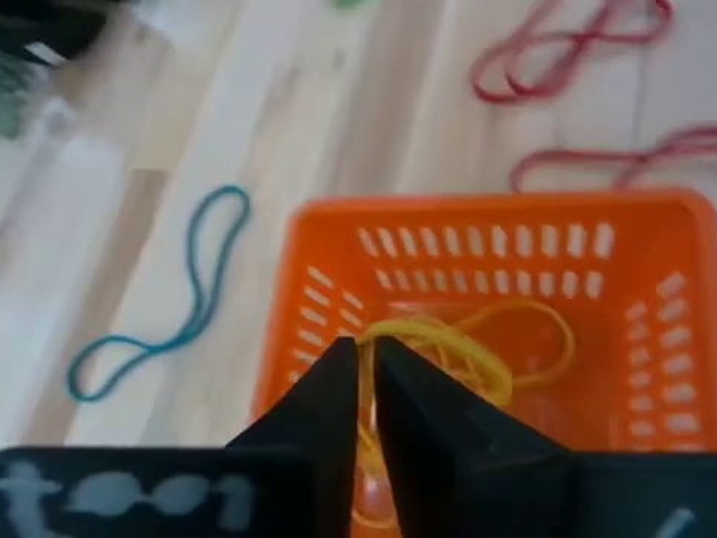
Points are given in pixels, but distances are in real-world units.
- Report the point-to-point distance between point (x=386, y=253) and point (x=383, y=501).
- 0.086 meters
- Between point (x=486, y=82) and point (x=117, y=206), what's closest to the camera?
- point (x=486, y=82)
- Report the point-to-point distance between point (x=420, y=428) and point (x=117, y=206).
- 0.255 meters
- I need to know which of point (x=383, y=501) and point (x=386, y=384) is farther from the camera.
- point (x=383, y=501)
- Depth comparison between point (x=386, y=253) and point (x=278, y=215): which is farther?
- point (x=278, y=215)
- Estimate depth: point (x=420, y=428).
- 0.072 meters
